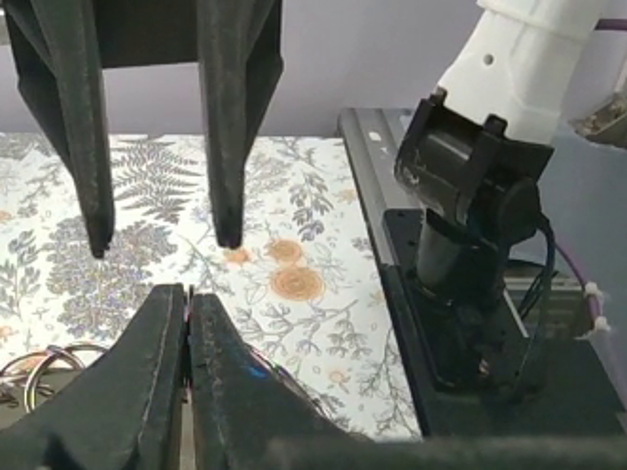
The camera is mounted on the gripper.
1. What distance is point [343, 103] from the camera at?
I'd estimate 0.806m.
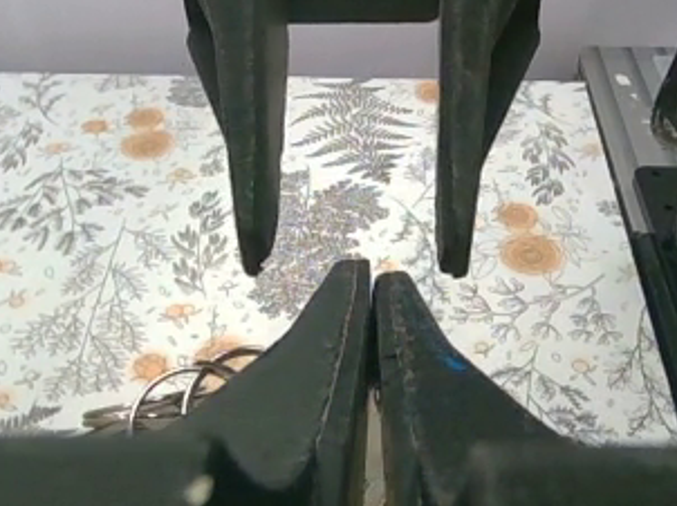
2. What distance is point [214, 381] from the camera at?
I'd estimate 0.485m.
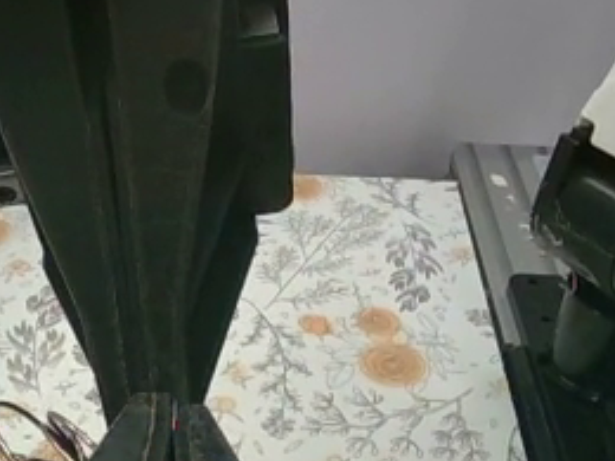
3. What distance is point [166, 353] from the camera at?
I'd estimate 0.163m.
